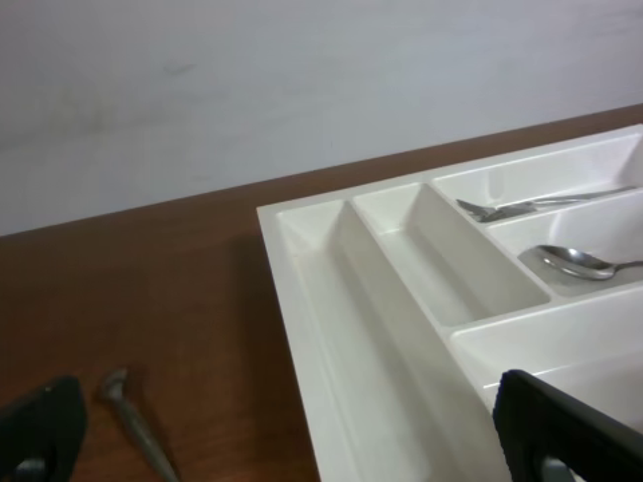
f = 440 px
1. Check whether the distance from the camera to pixel [27, 226] exceeds 1000 mm. Write 1 for yes and 0 for no.
0
2. Tell me the distance from the viewpoint to pixel [440, 399]. Report lengths in millimeters.
About 274 mm from the camera.
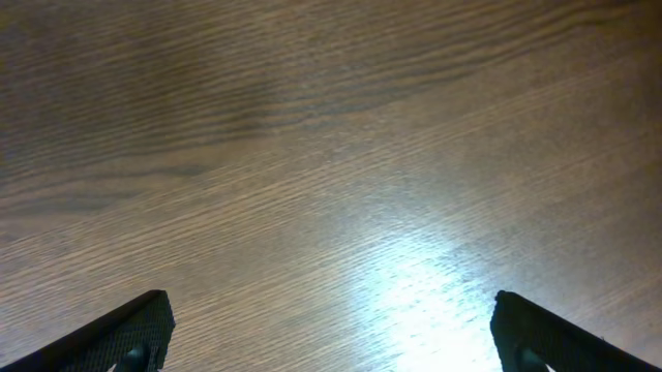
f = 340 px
3. Check whether the distance from the camera to pixel [267, 205] exceeds 120 mm. Write 1 for yes and 0 for no.
1
4. Tell me the distance from the viewpoint to pixel [534, 101]. Report lengths in millimeters.
About 213 mm from the camera.
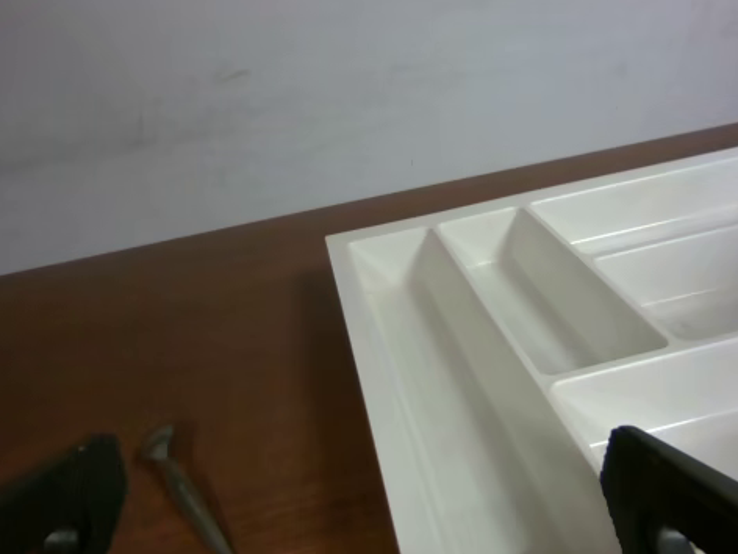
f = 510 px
5. Check whether the distance from the camera to pixel [721, 19] exceeds 200 mm. Write 1 for yes and 0 for no.
1
6. Tell me the distance from the viewpoint to pixel [549, 431]. Report lengths in millimeters.
About 257 mm from the camera.
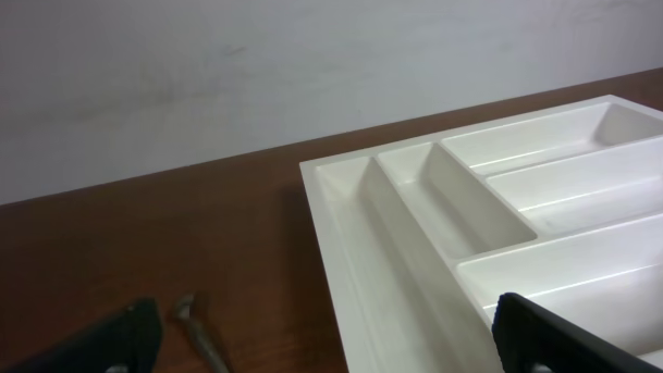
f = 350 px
7. Check whether the distance from the camera to pixel [553, 216] exceeds 200 mm. Write 1 for yes and 0 for no.
1
8. Tell me the distance from the viewpoint to pixel [589, 177]. Report lengths in millimeters.
About 378 mm from the camera.
